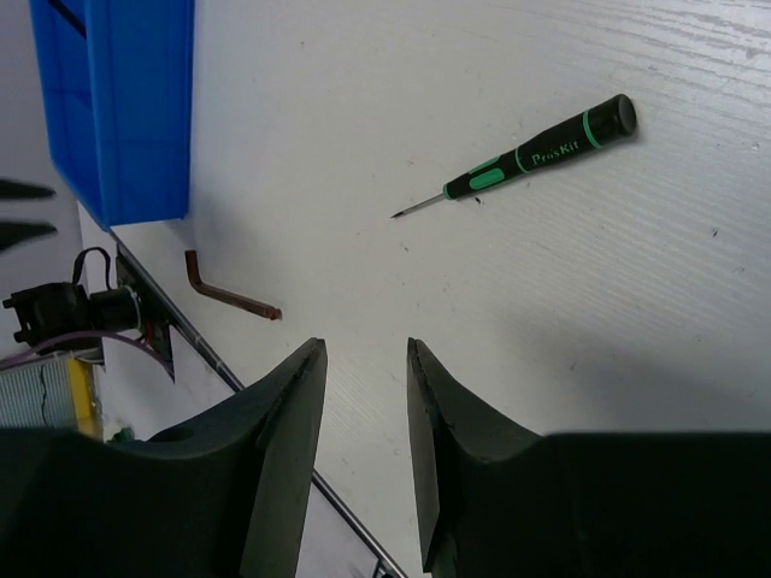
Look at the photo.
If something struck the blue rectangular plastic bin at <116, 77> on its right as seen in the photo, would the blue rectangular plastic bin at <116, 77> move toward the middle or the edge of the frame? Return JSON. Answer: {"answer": "the edge"}
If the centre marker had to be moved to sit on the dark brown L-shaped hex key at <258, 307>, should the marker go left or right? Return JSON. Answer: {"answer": "left"}
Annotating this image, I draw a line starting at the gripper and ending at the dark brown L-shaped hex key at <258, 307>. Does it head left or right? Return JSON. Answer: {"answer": "left"}
